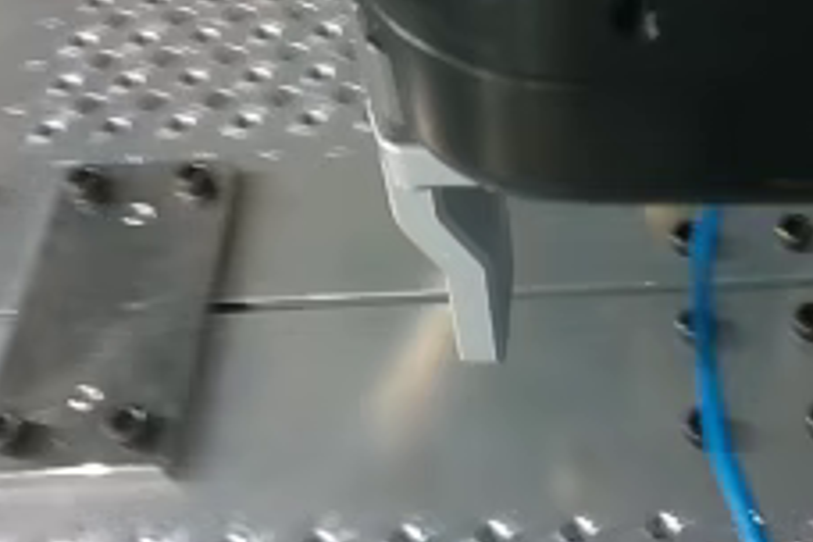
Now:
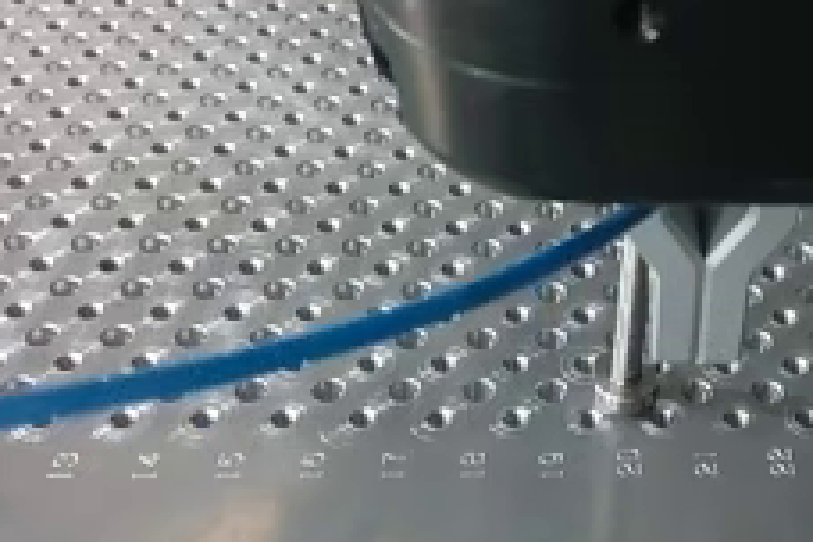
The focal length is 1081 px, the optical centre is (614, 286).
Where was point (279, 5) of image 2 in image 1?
out of view
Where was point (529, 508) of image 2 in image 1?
out of view
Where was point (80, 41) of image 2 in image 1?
out of view
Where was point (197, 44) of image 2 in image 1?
out of view
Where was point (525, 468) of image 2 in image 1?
out of view
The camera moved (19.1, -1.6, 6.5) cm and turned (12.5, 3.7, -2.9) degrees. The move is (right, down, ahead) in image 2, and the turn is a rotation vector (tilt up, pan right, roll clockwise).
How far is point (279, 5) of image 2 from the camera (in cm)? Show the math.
Same point in image 1: out of view, so can't triangulate
Depth ~ 44.5 cm
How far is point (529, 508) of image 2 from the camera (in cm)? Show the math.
Same point in image 1: out of view, so can't triangulate
Depth ~ 26.7 cm
